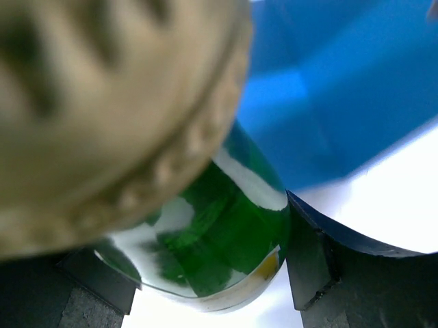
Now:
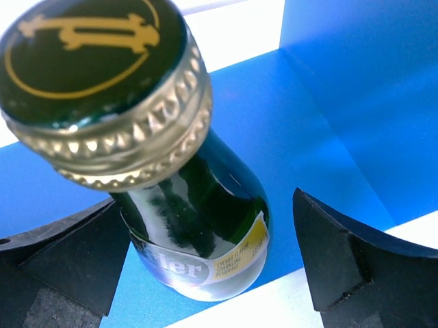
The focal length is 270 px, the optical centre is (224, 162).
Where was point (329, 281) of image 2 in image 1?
on the gripper
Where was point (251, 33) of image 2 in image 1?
out of view
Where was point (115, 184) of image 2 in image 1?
moved
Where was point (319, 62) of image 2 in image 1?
out of view
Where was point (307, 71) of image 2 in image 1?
out of view
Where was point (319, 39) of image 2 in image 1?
out of view
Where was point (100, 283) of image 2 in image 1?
on the gripper
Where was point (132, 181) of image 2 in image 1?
moved
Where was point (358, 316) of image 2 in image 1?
on the gripper
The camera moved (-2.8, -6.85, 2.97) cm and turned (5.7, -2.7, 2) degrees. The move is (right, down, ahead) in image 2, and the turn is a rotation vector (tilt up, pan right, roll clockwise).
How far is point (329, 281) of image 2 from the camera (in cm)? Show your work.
Match in image 1: it moves with the camera, so can't triangulate
Depth: about 9.6 cm
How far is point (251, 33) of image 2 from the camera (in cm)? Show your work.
Match in image 1: out of view, so can't triangulate
Depth: about 29.4 cm
